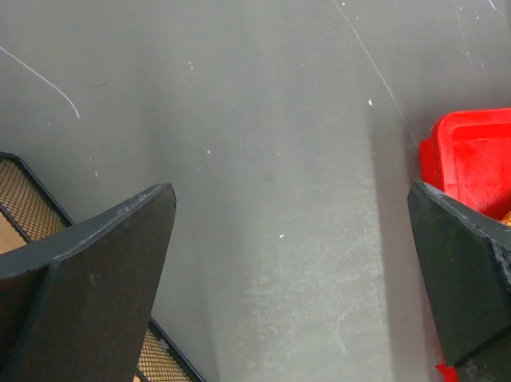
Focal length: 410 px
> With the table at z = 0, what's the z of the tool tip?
The tips are 0.248 m up.
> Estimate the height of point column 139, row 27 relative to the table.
Its height is 0.000 m.
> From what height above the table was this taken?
It's 0.397 m up.
